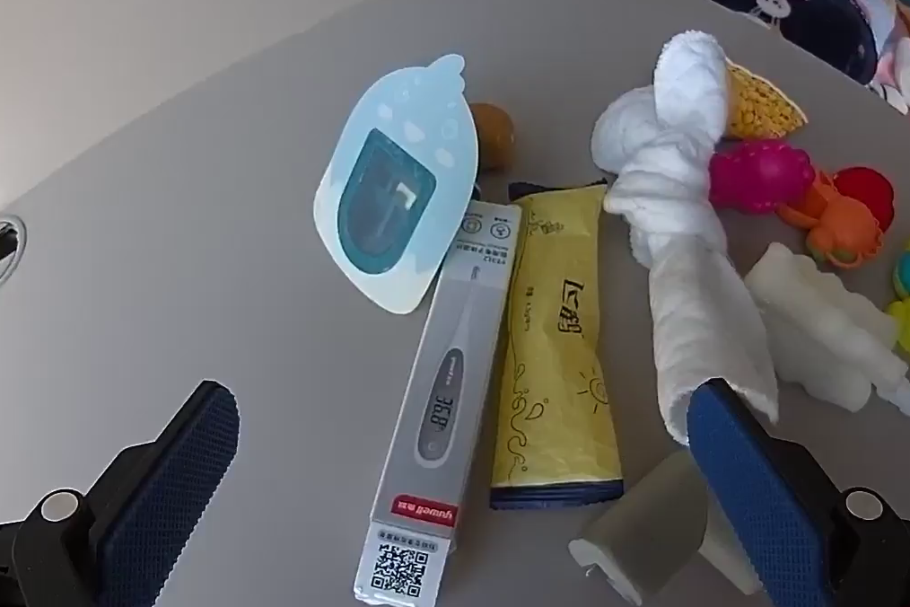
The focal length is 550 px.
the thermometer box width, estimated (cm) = 2.7
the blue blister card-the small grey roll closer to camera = small grey roll
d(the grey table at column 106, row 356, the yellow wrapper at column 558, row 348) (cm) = 19.8
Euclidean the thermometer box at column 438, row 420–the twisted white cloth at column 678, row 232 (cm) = 12.4
